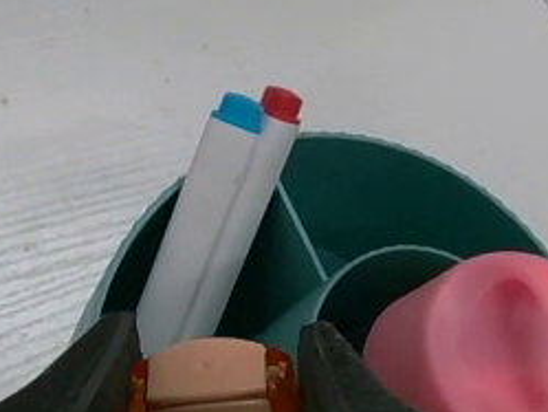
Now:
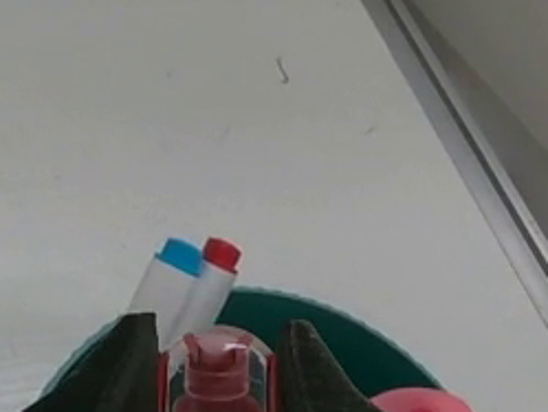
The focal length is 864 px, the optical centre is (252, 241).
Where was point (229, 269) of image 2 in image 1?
[292, 120]
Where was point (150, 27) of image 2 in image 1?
out of view
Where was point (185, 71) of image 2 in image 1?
out of view
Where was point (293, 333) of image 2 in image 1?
on the gripper
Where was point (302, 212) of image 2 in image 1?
[351, 20]
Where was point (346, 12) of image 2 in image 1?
out of view
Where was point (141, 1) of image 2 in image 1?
out of view
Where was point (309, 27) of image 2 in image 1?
out of view
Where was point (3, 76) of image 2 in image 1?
out of view
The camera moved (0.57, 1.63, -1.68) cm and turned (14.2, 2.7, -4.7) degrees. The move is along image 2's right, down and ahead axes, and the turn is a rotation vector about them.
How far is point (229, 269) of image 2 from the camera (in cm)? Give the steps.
Match in image 1: (292, 120)
Lens distortion: small
With the camera's turn undone = (292, 120) rotated by (-14.2, -2.7, 4.7) degrees = (252, 337)
Parallax in y = 337 - 269 = 68 px
Pixels from centre = 337 - 241 = 96 px
Depth = (focal length * move down - pixels from centre * move ahead) / parallax = (864 * 1.63 - 96 * (-1.68)) / 68 = (1408.32 - (-161.28)) / 68 = 1569.6 / 68 = 23.1 cm
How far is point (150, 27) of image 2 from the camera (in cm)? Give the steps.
Match in image 1: out of view, so can't triangulate
Depth ≈ 44.9 cm
